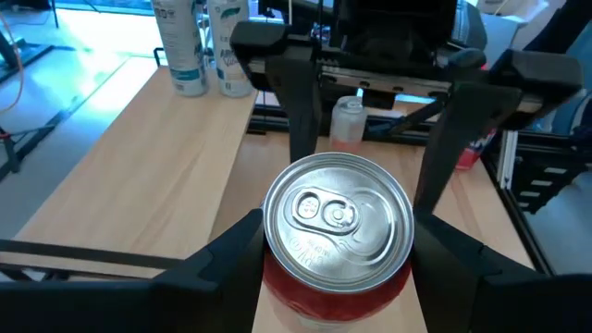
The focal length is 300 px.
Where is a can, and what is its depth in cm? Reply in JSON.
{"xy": [186, 32], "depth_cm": 42.1}
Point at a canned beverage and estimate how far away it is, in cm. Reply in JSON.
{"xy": [338, 213], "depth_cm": 10.8}
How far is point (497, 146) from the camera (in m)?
0.63
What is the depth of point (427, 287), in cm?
8.0
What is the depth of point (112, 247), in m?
0.31
